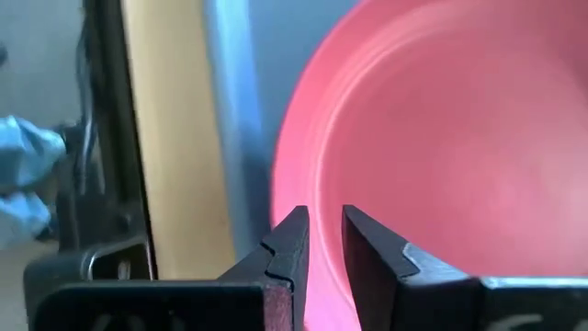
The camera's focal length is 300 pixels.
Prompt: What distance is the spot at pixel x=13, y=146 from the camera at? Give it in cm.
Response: 15.6

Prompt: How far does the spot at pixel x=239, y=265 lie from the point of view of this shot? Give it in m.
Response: 0.063

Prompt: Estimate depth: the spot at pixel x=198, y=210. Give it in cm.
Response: 16.8

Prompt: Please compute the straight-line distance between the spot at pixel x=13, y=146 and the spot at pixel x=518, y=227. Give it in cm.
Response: 28.7

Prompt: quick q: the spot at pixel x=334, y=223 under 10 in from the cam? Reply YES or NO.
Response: YES

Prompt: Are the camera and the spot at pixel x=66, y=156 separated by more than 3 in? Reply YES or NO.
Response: YES

